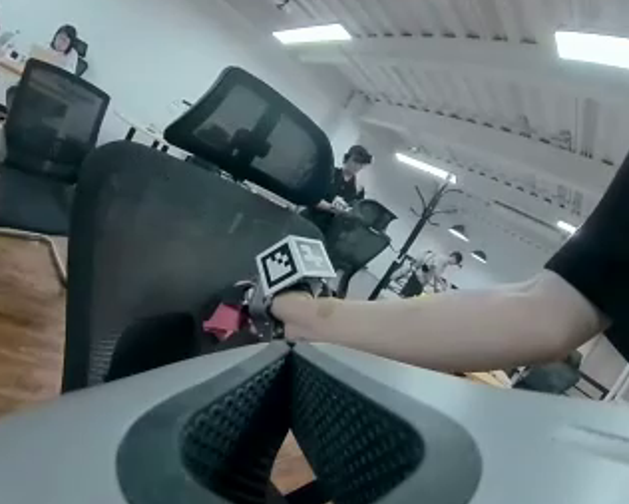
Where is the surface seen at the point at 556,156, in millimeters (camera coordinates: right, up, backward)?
(2788, 973, -2874)

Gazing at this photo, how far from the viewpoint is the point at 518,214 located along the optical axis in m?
4.344

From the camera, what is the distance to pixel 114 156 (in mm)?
342

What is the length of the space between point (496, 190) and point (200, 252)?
522.5 cm

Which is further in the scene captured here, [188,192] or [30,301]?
[30,301]

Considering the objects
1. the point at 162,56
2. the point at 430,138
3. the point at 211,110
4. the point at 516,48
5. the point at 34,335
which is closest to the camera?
the point at 211,110

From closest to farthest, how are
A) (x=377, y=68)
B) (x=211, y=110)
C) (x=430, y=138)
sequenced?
(x=211, y=110), (x=377, y=68), (x=430, y=138)

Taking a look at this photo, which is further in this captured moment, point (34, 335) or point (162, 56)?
point (162, 56)

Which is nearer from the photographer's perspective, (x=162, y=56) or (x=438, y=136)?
(x=162, y=56)

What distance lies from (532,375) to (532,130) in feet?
8.874

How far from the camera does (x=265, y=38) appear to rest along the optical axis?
340.2 centimetres

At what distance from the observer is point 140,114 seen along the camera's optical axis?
3020 millimetres

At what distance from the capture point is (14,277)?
1.076 meters

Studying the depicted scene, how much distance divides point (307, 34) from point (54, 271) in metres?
2.884

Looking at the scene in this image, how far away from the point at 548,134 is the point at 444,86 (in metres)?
1.316

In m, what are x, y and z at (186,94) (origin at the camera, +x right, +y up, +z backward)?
(-1.598, 1.944, -3.216)

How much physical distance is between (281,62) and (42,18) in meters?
3.087

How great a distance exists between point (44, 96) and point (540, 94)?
12.300 ft

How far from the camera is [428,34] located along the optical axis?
239.4 centimetres

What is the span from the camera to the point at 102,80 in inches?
101.12

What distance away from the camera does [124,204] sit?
0.369 meters

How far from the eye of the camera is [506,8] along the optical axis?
1.592 m

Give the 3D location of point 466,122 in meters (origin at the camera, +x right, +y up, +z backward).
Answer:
(2.082, 1.663, -3.615)
